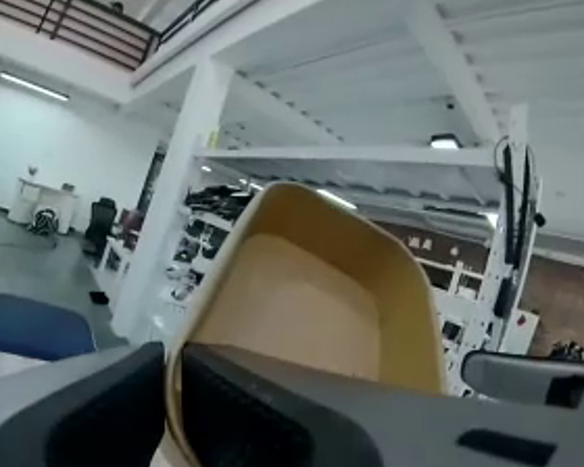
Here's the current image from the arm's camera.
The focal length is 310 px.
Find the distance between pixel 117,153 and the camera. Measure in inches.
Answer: 180.6 inches.
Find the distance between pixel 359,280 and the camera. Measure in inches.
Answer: 8.1 inches.
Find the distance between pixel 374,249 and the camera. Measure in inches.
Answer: 7.8 inches.
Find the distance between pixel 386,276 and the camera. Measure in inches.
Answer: 7.9 inches.
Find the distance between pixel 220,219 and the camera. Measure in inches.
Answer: 68.1 inches.
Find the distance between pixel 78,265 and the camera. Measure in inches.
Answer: 123.9 inches.
